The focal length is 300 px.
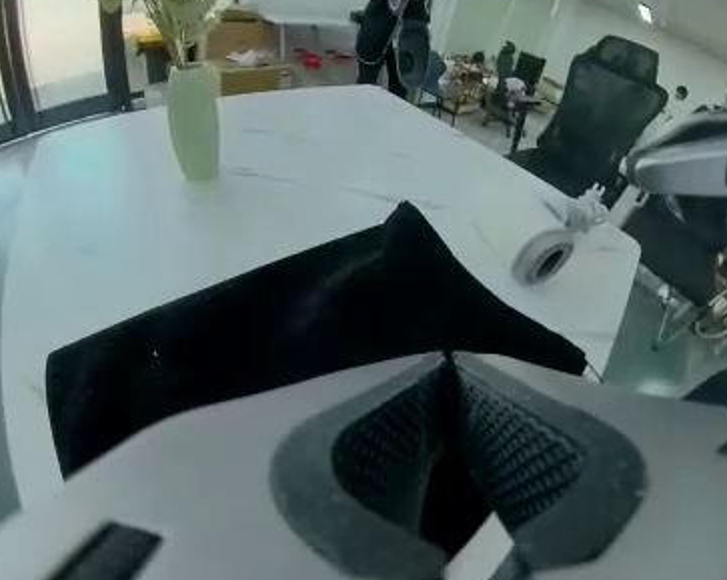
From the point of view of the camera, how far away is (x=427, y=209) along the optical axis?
35.6 centimetres

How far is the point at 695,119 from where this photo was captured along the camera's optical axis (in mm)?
109

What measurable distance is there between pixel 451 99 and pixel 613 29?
3.230 m

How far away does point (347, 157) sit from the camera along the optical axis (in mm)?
410

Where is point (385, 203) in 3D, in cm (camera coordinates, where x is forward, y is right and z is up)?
(35.5, 2.4, 10.3)

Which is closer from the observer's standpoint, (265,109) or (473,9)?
(265,109)

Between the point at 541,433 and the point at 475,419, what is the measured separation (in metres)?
0.031

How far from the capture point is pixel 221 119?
43.9 cm

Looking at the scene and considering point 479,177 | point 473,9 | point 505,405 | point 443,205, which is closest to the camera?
point 505,405

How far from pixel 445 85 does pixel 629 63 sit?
8.606ft

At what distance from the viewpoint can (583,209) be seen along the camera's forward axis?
333 mm

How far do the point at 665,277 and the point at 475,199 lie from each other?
1.063 meters

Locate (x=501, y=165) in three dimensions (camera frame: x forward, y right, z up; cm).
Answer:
(45.9, 23.9, 21.6)

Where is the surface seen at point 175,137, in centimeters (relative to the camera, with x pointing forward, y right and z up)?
(28.9, -21.1, 14.7)

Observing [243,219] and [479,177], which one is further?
[479,177]

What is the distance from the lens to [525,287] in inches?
11.32

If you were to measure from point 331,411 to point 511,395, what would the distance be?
0.046 m

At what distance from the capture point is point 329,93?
1.856 feet

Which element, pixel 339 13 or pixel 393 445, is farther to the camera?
pixel 339 13

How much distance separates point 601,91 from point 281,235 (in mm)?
1547

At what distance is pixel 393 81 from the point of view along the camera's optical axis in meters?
1.799

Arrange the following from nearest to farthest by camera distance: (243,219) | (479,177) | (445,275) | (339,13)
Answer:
(445,275) → (243,219) → (479,177) → (339,13)

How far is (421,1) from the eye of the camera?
51.82 inches
